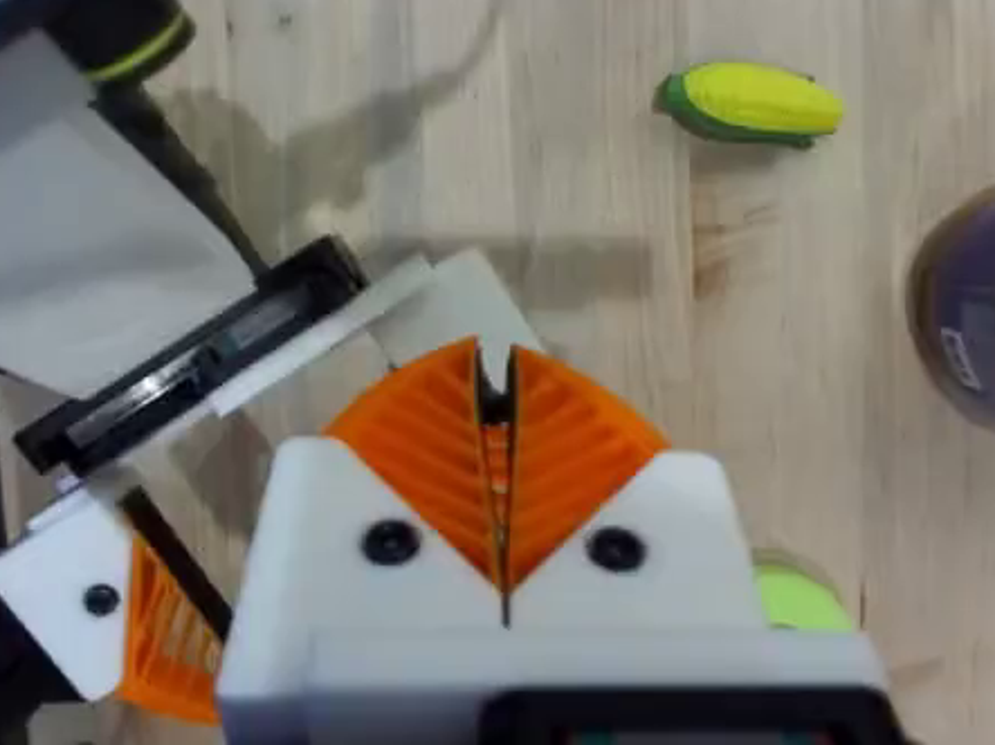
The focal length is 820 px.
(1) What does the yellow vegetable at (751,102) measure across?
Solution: 0.037 m
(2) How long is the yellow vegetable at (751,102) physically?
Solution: 0.090 m
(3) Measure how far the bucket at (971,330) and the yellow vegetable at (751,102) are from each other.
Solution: 0.147 m
